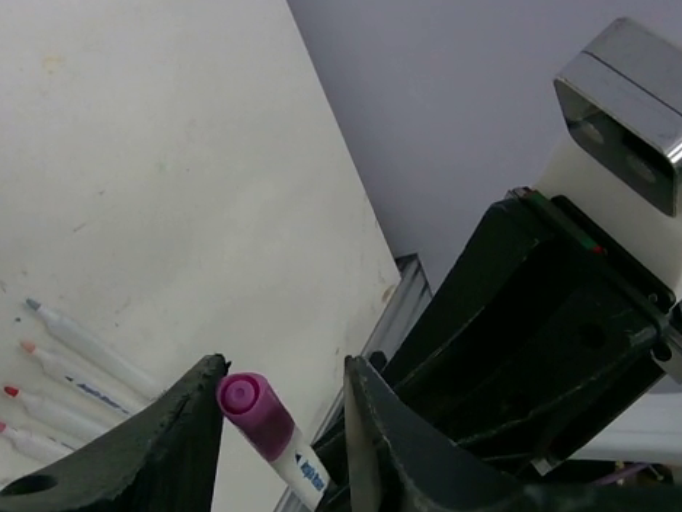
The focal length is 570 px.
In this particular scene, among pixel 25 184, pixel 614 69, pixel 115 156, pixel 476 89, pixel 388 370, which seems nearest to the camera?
pixel 614 69

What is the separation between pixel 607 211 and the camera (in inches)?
6.95

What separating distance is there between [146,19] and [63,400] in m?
0.29

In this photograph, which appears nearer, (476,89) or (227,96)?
(227,96)

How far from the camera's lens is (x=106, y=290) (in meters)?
0.36

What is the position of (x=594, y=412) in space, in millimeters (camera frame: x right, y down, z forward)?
(88, 55, 199)

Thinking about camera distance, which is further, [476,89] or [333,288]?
[476,89]

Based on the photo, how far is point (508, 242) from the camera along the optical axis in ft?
0.59

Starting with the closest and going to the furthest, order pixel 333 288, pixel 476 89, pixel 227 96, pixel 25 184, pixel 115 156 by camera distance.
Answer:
pixel 25 184
pixel 115 156
pixel 227 96
pixel 333 288
pixel 476 89

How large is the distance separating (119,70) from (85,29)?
34mm

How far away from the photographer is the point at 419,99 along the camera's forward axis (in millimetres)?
689

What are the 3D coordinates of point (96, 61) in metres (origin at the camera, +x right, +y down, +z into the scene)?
(-0.171, -0.136, 0.392)

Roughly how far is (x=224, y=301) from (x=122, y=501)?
39.9cm

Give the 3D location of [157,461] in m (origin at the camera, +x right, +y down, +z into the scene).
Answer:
(-0.027, 0.030, 0.082)

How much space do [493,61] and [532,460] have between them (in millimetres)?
534

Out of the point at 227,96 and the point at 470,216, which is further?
the point at 470,216

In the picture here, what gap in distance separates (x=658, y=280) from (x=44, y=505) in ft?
0.55

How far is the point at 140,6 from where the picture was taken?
1.444 feet

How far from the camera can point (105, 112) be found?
1.283 feet

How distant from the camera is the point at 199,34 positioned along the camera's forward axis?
497mm

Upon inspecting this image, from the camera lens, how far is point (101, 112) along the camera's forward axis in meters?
0.39

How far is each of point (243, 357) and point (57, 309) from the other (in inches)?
6.69

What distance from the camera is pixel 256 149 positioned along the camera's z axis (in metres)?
0.54
